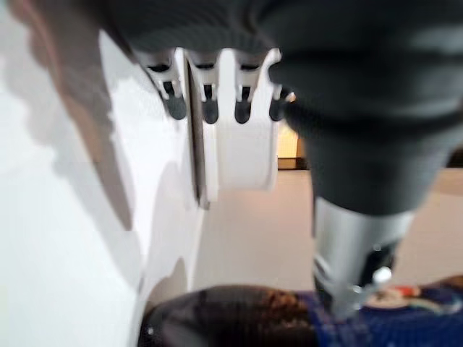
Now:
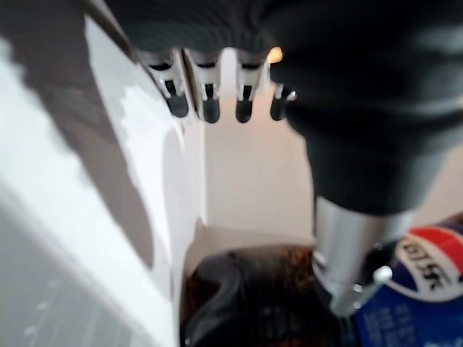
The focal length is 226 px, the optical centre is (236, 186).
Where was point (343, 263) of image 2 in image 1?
on the gripper
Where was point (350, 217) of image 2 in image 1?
on the gripper
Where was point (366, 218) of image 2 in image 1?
on the gripper
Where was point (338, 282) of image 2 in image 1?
on the gripper
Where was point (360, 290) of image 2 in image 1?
on the gripper
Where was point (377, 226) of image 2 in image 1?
on the gripper
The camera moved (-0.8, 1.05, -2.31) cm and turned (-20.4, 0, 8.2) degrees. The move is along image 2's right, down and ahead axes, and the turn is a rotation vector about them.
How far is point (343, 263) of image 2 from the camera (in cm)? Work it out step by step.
In image 1: it moves with the camera, so can't triangulate
Depth by eye ≈ 7.8 cm
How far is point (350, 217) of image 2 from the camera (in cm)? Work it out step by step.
In image 1: it moves with the camera, so can't triangulate
Depth by eye ≈ 6.7 cm
